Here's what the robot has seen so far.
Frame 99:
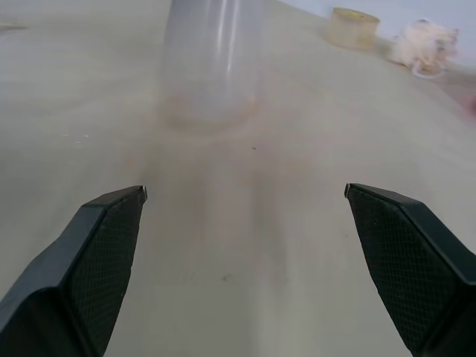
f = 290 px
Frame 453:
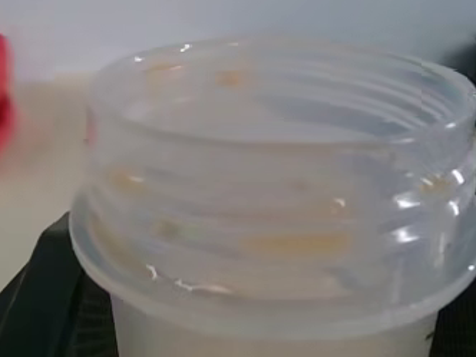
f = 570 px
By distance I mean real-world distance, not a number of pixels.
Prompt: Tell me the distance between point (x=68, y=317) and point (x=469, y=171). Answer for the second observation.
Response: 2 in

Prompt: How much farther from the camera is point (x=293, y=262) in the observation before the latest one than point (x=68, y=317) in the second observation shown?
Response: 4 in

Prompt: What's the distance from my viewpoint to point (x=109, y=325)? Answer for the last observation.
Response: 3 in

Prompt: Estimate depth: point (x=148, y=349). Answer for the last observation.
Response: 3 in

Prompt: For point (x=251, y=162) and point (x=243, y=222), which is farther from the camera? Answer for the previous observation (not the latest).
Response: point (x=251, y=162)

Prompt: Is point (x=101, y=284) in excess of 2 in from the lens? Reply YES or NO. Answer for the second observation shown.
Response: YES

